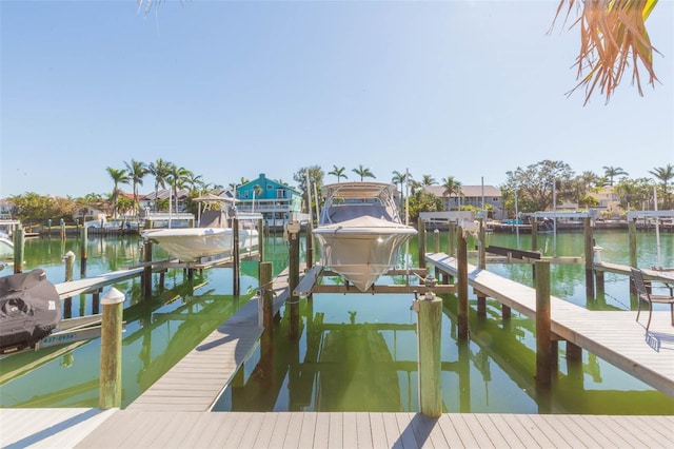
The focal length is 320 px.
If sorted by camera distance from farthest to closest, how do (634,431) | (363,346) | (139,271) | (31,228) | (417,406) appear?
(31,228) → (139,271) → (363,346) → (417,406) → (634,431)

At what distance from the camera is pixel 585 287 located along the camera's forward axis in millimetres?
12984

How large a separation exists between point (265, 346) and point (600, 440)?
5.07m

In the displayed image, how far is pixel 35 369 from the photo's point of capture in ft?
21.6

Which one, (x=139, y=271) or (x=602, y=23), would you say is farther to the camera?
(x=139, y=271)

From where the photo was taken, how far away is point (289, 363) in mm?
7004

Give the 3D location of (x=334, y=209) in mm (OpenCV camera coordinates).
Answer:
(-71, -410, 8555)

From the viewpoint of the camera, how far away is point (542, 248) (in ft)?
90.1

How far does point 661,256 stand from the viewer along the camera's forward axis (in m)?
20.1

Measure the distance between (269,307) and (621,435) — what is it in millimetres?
5186

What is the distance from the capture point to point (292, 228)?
323 inches

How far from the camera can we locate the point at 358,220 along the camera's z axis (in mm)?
7285

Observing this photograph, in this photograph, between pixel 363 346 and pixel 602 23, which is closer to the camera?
pixel 602 23

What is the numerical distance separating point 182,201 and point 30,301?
54.6m

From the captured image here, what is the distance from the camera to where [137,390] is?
236 inches

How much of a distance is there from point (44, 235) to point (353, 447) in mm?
62399

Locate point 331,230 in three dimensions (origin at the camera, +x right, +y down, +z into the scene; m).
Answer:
(-0.12, 0.12, 6.71)

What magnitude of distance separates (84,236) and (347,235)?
15.7 meters

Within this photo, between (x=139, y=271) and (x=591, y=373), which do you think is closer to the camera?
(x=591, y=373)

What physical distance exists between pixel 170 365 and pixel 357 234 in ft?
16.8

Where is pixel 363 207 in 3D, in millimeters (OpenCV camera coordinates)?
(701, -454, 8320)

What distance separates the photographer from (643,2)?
166 centimetres

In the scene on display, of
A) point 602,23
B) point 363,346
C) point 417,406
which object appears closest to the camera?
point 602,23
